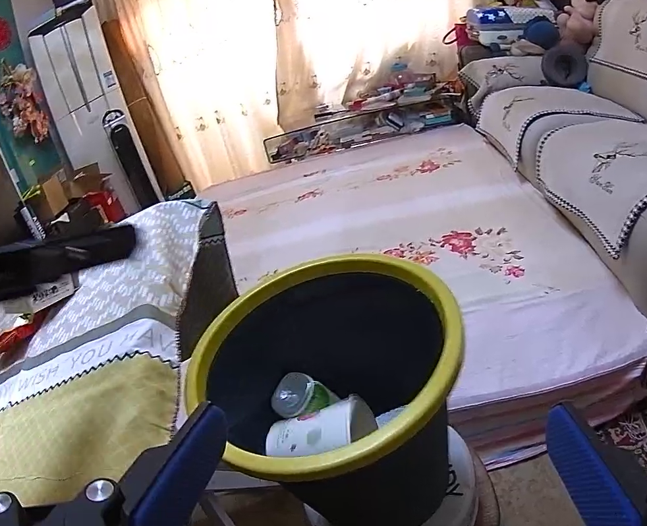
How far away does point (479, 369) sit from the point where this was shot (m)? Answer: 0.79 m
point (242, 468) vs point (209, 179), which is further away Answer: point (209, 179)
How distant is point (479, 369) from point (209, 179) (m)? Answer: 2.65 m
Judging from the image, how far is point (240, 87) from point (404, 84) (m)? Answer: 1.14 m
How much further away from here is point (240, 87) than point (269, 506) (m)? Answer: 1.79 m
Tell me whether point (494, 14) is closer to the camera than point (404, 84). Reply YES or NO. Answer: YES
